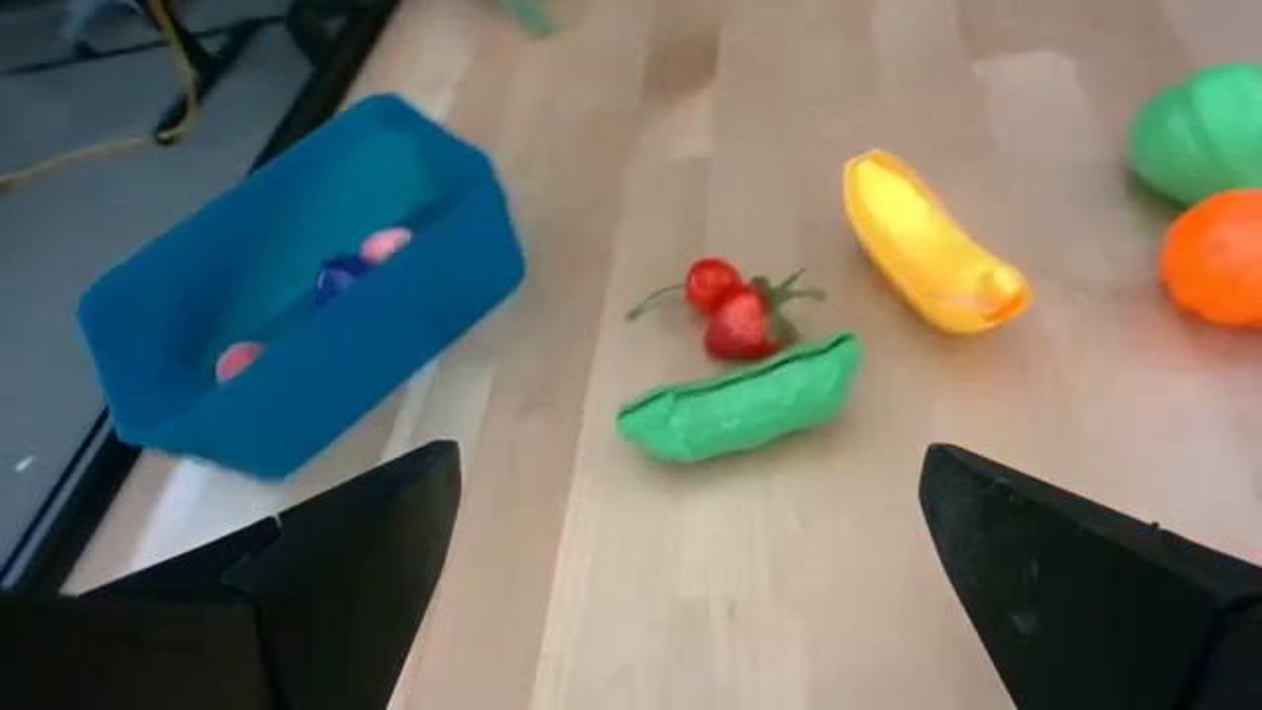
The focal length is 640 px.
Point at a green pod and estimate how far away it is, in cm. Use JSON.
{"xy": [699, 421], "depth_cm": 23.2}
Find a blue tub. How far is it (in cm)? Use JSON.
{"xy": [379, 170], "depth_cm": 36.3}
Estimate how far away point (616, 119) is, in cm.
38.8
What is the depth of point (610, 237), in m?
0.332
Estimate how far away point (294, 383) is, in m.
0.266
